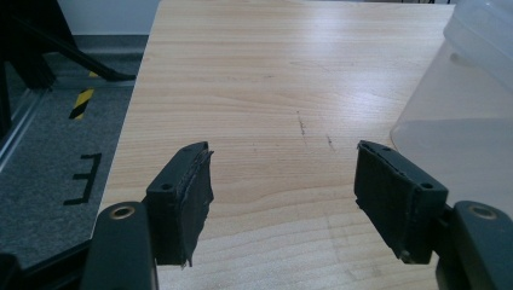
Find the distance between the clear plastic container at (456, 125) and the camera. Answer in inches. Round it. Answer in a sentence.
From the viewpoint of this photo, the clear plastic container at (456, 125) is 7 inches away.
